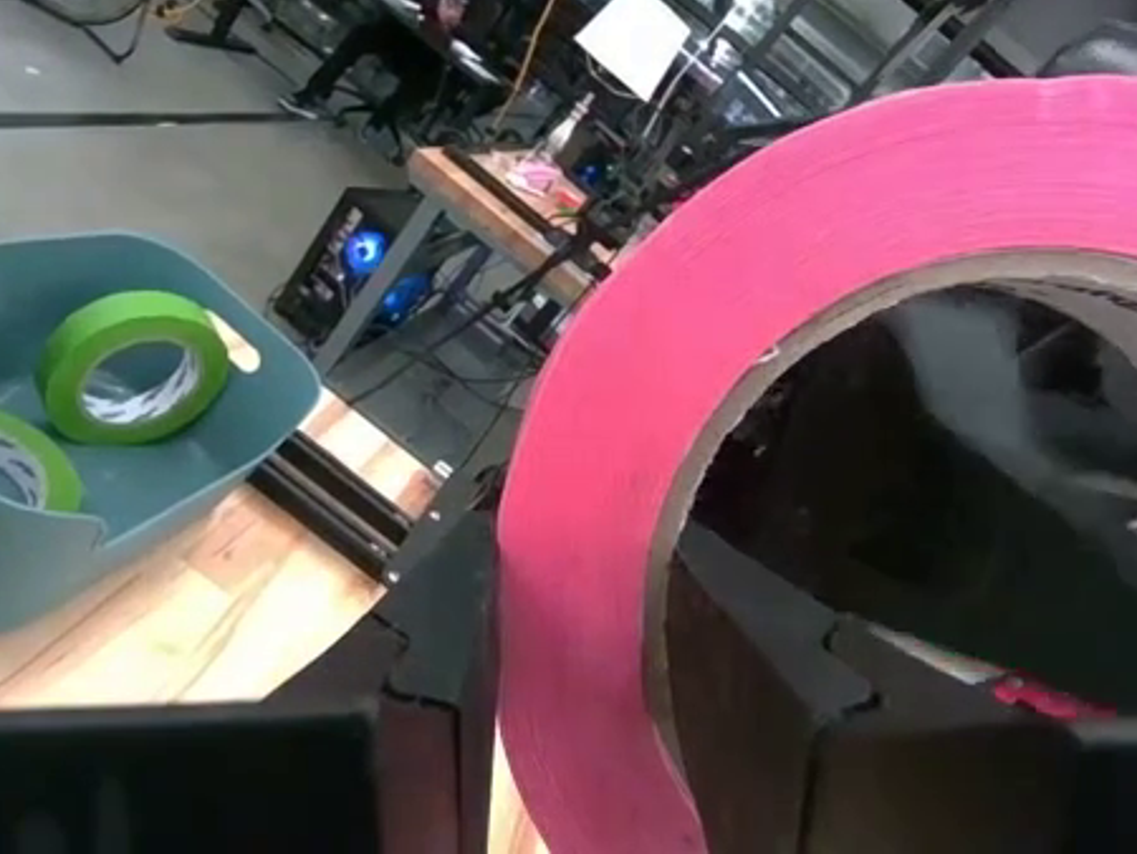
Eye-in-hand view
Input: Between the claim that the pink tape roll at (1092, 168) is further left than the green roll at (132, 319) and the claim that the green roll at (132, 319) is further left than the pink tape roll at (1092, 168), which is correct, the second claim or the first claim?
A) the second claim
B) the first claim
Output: A) the second claim
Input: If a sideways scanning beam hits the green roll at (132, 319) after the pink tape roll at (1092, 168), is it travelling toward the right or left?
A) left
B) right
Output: A) left
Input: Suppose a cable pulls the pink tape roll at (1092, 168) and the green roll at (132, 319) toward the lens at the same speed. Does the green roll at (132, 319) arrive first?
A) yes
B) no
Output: B) no
